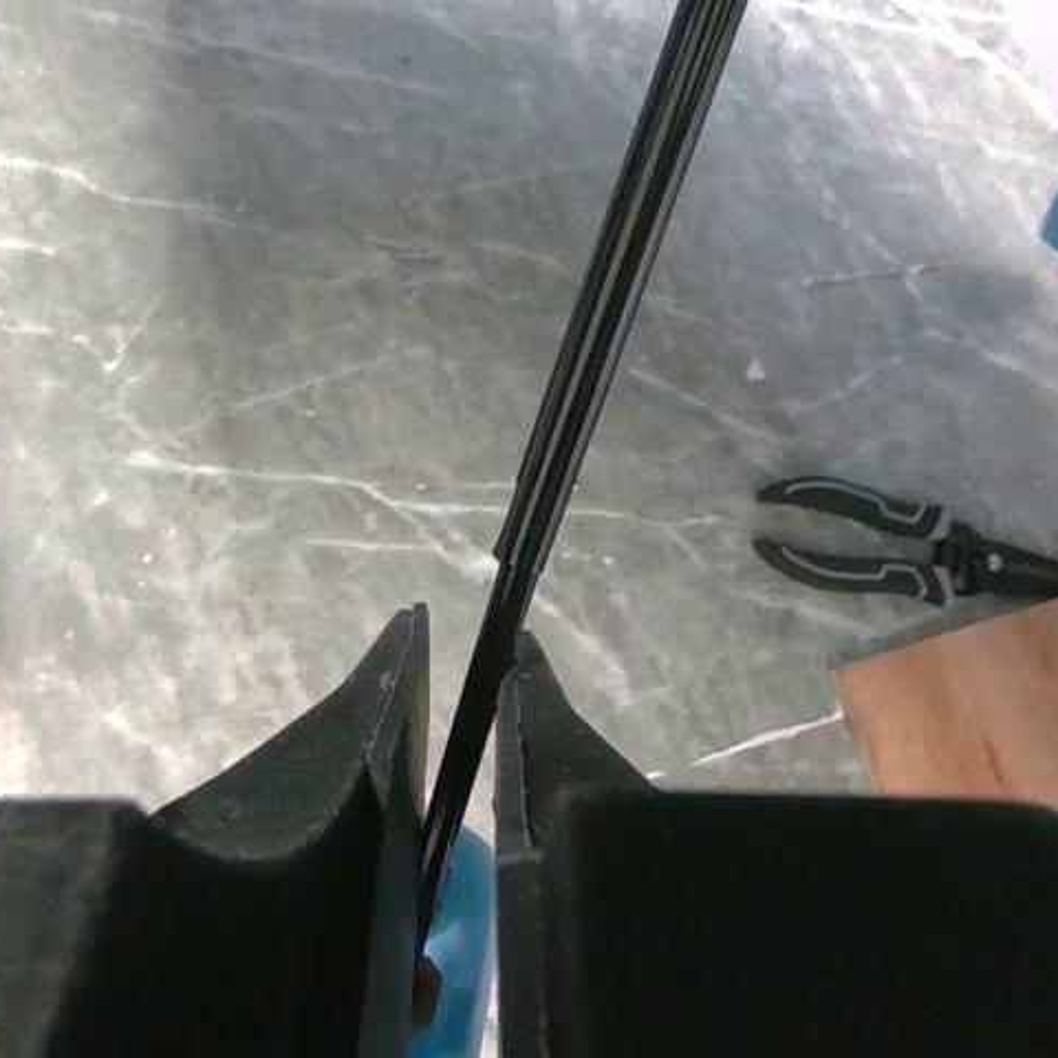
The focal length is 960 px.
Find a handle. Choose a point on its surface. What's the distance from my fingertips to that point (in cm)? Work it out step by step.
Where the fingertips would meet: at (462, 645), depth ≈ 14.9 cm
Handle: at (823, 494), depth ≈ 47.0 cm
Ahead = object depth - fingertip depth = 47.0 - 14.9 = 32.1 cm
Right of the fingertips ≈ 16.5 cm
Down from the fingertips ≈ -3.3 cm
Straight-line distance = √(ahead² + right² + down²) = √(32.1² + 16.5² + (-3.3)²) = 36.2 cm
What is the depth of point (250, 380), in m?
0.435
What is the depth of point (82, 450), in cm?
41.3
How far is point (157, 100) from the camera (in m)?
0.464
